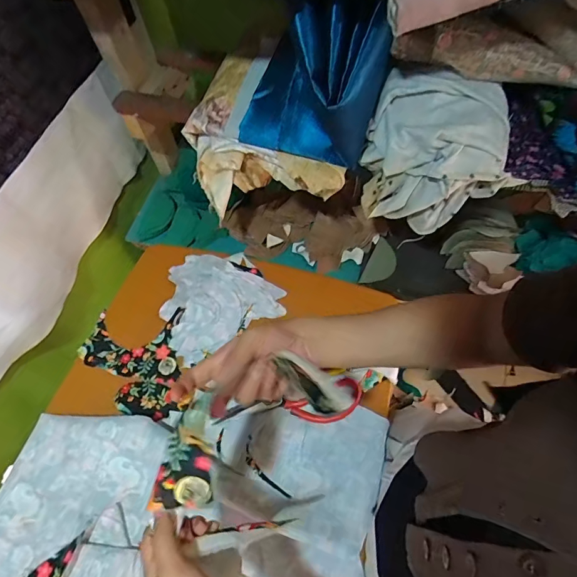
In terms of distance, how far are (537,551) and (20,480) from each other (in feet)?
2.038

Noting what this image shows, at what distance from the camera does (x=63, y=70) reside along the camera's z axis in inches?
26.53

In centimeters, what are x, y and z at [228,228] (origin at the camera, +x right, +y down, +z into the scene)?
(-12.5, -12.4, 83.8)

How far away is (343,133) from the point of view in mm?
511

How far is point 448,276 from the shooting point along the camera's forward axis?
77.6 centimetres

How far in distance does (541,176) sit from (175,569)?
60.1cm

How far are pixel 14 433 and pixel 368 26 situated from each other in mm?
911

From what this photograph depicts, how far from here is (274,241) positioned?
81.3 centimetres

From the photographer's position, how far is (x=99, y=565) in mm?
487

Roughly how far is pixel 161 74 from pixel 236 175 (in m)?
0.326

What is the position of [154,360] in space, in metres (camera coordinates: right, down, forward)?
(-0.210, 0.113, 0.633)

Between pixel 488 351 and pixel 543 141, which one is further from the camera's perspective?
pixel 543 141

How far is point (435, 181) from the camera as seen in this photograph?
53.4cm

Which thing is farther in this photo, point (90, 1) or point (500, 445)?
point (90, 1)

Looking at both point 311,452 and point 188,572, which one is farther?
point 311,452

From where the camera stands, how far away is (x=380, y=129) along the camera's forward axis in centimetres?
54.7

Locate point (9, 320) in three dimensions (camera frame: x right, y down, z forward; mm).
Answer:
(-473, 54, 684)

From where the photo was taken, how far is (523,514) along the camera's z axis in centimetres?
21.2

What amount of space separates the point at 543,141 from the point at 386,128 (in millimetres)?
202

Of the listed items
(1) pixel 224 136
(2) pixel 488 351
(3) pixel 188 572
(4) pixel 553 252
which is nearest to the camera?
(3) pixel 188 572

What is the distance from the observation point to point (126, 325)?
66.7cm

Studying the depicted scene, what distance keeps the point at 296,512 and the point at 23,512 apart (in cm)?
36.6

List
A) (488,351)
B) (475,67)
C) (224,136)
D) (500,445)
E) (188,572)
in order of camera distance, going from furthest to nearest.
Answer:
(224,136)
(475,67)
(488,351)
(188,572)
(500,445)
